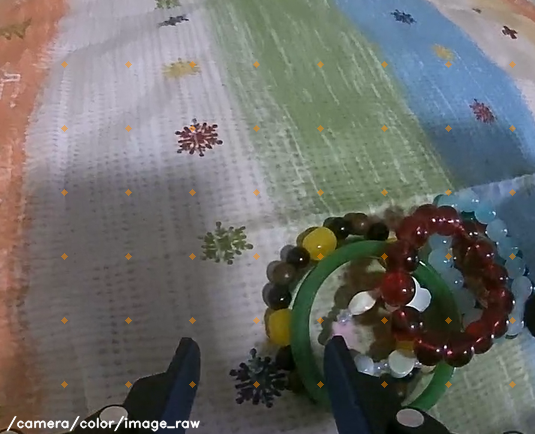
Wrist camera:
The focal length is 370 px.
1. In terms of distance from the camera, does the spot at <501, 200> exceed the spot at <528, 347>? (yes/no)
yes
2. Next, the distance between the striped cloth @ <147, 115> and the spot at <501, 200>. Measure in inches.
roughly 8.1in
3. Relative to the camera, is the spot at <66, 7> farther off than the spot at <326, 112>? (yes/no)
yes
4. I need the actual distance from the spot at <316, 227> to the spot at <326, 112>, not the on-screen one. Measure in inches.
That's roughly 2.9in.
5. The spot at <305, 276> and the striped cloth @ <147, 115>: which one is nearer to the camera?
That would be the spot at <305, 276>.
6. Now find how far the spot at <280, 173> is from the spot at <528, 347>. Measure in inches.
Best guess: 6.1in.
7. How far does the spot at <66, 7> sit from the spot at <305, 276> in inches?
Approximately 11.8in.
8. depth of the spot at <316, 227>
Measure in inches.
The spot at <316, 227> sits about 6.4in away.
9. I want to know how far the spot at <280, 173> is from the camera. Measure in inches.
Looks like 6.9in.
